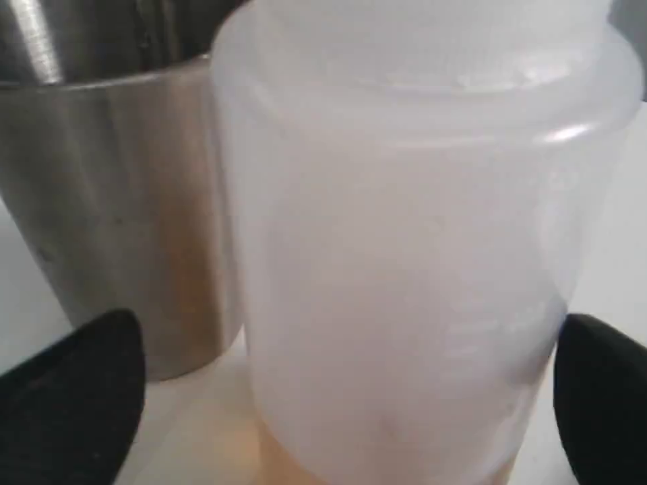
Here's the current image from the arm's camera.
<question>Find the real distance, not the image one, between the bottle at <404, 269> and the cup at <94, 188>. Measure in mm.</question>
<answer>94</answer>
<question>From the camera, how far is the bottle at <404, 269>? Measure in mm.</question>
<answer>88</answer>
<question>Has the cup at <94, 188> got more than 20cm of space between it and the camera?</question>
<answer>No.</answer>
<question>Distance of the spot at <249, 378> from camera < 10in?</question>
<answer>Yes.</answer>
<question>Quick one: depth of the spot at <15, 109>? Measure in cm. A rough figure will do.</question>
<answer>13</answer>
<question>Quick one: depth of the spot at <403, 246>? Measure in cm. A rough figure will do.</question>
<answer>9</answer>
